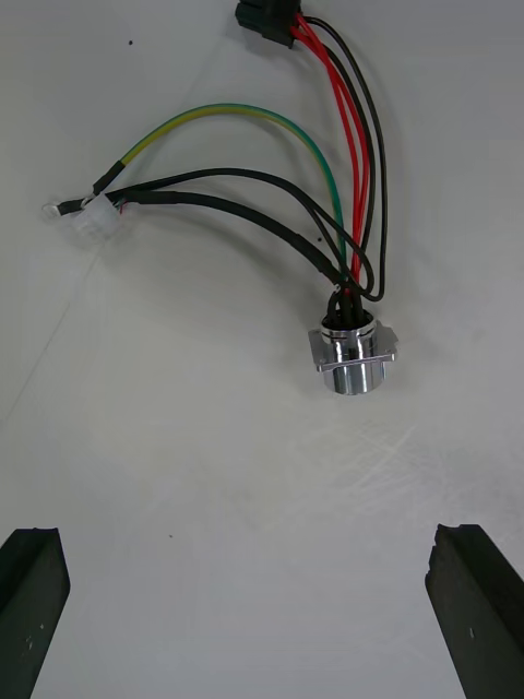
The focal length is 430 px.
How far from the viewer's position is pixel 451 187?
0.586ft

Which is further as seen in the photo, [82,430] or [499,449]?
[82,430]

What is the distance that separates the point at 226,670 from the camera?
234mm

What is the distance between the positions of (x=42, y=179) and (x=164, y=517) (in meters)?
0.181

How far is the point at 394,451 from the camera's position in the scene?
20.0 centimetres

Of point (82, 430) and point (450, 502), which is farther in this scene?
point (82, 430)

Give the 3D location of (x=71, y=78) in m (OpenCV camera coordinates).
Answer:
(-0.087, -0.126, 0.197)

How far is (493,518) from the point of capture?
0.197m

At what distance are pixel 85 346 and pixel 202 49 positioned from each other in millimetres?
148

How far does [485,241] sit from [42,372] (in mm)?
222

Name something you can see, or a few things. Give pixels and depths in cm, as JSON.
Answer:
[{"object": "plug", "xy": [269, 19], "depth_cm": 17.3}, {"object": "socket", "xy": [350, 359], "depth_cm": 17.8}]

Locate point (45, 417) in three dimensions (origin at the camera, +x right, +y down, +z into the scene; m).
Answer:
(-0.114, 0.037, 0.228)

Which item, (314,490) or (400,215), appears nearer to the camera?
(400,215)

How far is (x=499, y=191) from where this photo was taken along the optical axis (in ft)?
0.577

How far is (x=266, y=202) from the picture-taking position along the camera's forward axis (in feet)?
0.628

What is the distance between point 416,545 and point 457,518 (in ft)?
0.078

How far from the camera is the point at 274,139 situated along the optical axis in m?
0.187

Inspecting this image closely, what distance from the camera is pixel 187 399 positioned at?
0.699 feet
